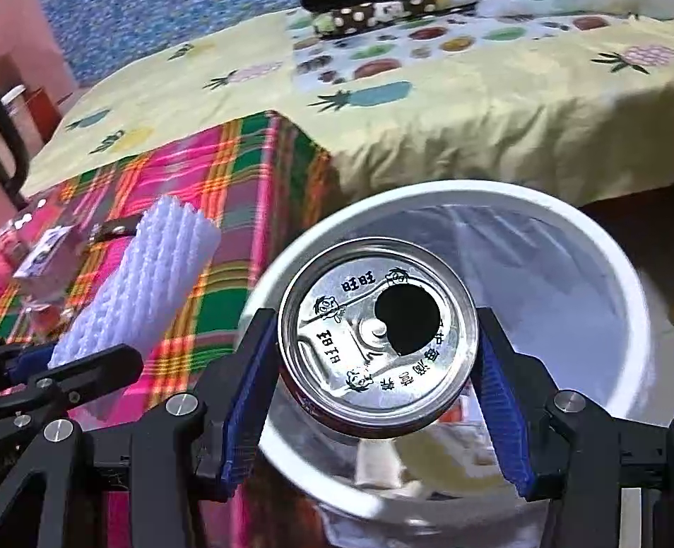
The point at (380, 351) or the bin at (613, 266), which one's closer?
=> point at (380, 351)
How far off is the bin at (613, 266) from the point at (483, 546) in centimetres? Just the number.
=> 17.3
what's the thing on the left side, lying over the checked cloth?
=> it's a pale purple, bumpy piece that looks like foam.
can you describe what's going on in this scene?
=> a gripper is holding an opened drink can over a white bin with a liner and some trash inside. to the left is a surface covered in bright plaid cloth with a few small items on it. behind is a bed with a yellow sheet printed with pineapples.
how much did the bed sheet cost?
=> can't tell from the photo.
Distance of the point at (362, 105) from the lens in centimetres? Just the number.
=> 64.4
